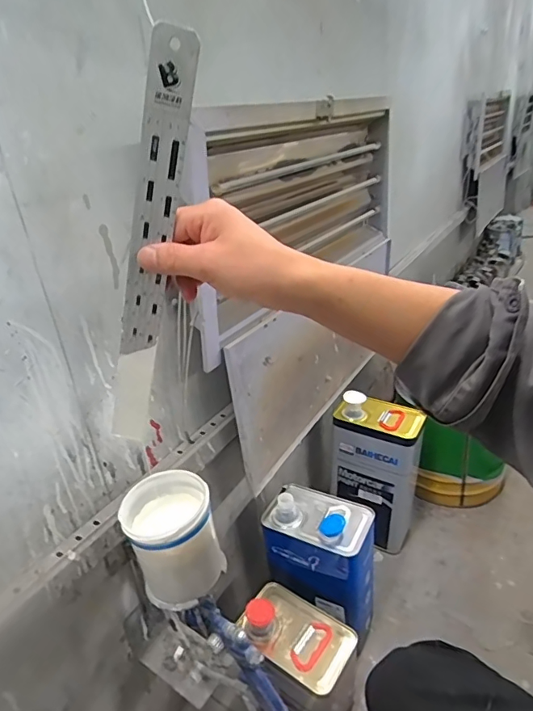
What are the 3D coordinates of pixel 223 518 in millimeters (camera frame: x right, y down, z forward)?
(-77, 289, 845)

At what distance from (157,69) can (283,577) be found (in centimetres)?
78.5

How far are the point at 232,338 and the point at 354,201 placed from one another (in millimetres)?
534

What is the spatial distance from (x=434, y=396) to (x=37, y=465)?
0.39 meters

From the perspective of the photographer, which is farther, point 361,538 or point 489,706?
point 361,538

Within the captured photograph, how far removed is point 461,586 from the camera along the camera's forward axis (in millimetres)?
973

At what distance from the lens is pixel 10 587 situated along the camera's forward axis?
47.3 cm

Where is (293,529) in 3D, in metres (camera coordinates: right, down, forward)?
(0.044, 0.286, 0.782)

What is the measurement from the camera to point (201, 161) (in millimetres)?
514

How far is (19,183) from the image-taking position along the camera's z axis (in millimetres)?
425

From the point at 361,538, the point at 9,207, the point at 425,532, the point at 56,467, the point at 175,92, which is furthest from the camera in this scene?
the point at 425,532

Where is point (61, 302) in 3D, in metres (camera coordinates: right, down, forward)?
(-0.207, -0.053, 0.481)

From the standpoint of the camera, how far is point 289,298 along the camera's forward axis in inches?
14.54

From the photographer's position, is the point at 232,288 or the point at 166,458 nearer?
the point at 232,288

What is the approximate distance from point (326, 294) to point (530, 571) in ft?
3.08

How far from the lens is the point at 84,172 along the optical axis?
0.48m

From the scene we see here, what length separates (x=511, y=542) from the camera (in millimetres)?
1043

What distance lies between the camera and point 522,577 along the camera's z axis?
38.45 inches

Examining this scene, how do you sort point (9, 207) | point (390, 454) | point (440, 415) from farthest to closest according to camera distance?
point (390, 454) > point (9, 207) > point (440, 415)

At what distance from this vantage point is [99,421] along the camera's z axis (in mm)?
549

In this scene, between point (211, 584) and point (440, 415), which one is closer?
point (440, 415)

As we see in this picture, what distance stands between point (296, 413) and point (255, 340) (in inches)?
8.76

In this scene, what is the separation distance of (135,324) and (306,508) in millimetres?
534
